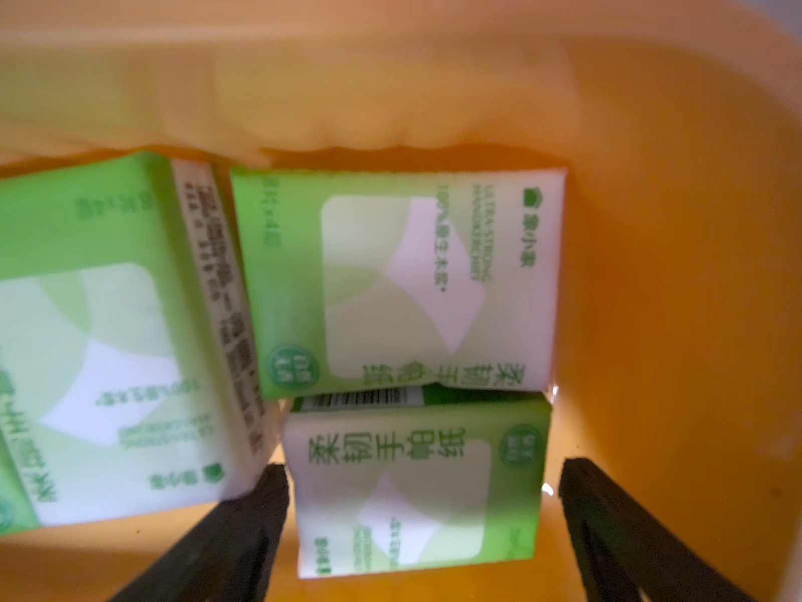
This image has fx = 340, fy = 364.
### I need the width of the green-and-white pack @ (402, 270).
0.048 metres.

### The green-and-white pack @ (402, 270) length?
0.074 metres.

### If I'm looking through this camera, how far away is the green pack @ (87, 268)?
0.067 metres.

